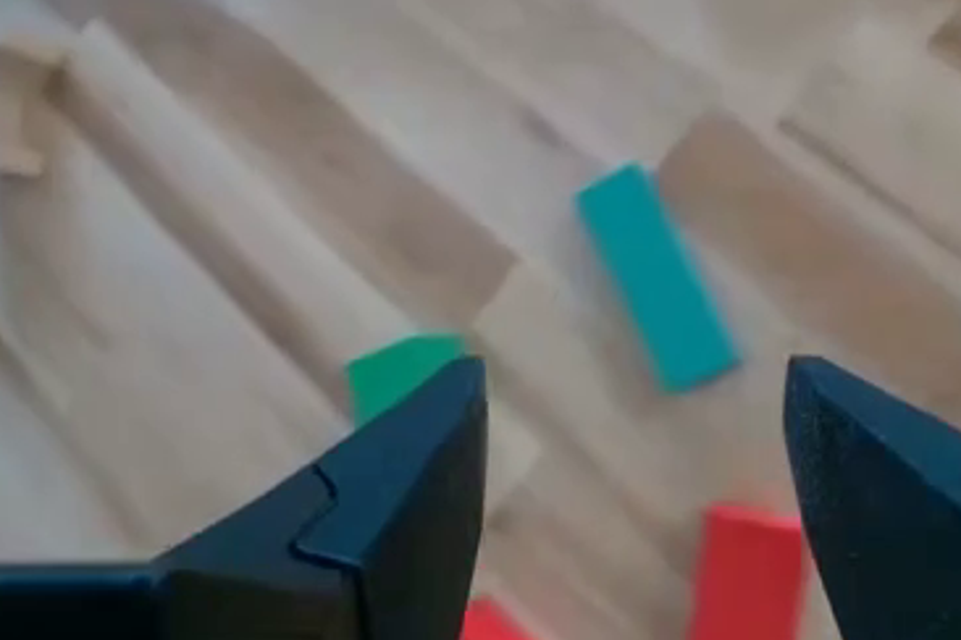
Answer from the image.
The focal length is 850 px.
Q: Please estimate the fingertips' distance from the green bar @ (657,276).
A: 16.7 centimeters
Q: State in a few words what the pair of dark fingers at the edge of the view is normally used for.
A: Gripping and picking up objects
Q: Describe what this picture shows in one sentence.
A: Two dark gripper fingers are held above a wood-patterned surface with teal, green and red blocks scattered on it.
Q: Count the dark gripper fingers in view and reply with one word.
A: Two
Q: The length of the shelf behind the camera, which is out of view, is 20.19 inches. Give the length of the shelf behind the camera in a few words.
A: 20.19 inches
